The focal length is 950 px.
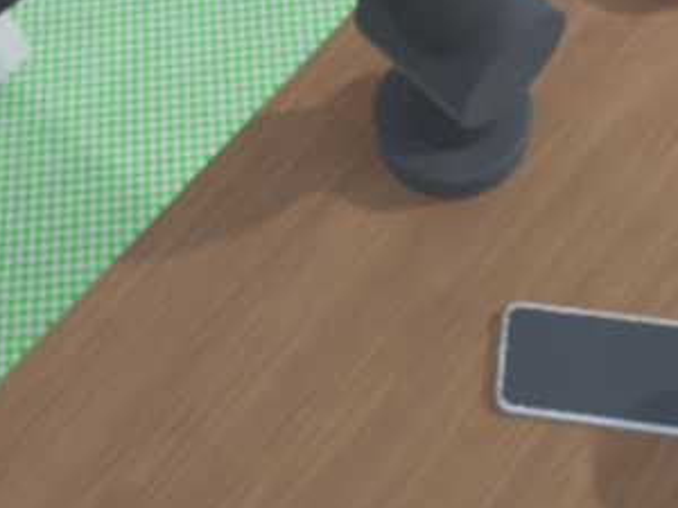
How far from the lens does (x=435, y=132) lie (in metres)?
0.617

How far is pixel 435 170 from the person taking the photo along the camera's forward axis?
63.1 centimetres

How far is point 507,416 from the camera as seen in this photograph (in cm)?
60.7

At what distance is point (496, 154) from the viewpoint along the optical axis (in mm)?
631
